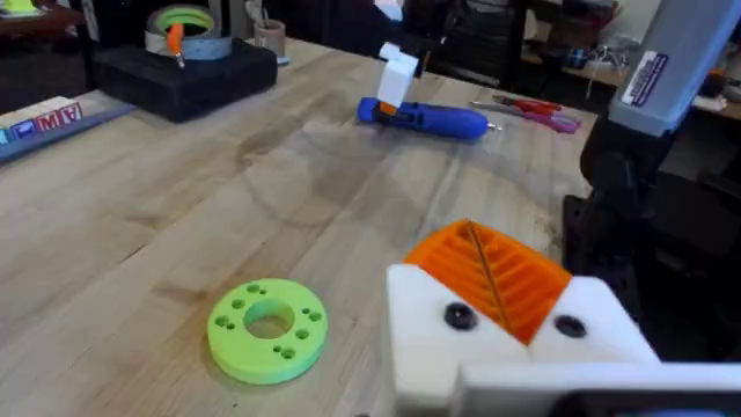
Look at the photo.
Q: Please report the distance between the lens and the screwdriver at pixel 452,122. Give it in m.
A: Maybe 0.644 m.
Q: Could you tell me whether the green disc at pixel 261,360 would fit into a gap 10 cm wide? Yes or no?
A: Yes
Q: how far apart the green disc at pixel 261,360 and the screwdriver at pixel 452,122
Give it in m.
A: 0.472 m or so.
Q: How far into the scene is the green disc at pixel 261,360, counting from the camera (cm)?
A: 29.2 cm, roughly.
